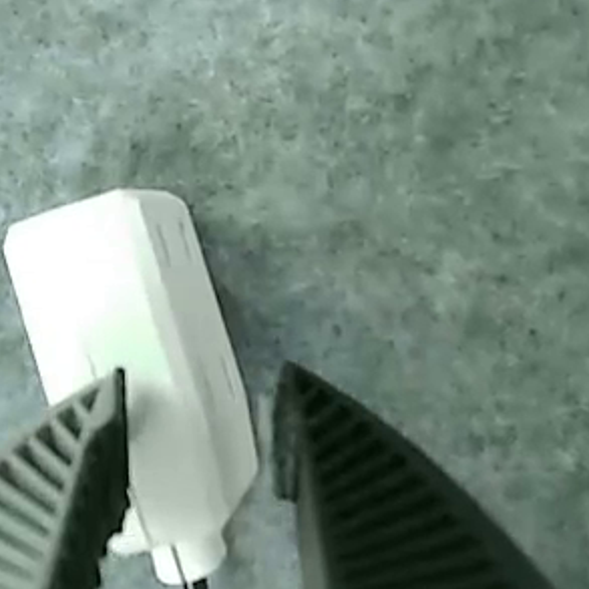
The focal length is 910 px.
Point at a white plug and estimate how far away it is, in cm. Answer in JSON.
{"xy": [115, 292], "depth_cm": 13.1}
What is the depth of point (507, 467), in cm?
14.7
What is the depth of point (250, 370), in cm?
15.0
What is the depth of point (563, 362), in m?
0.147
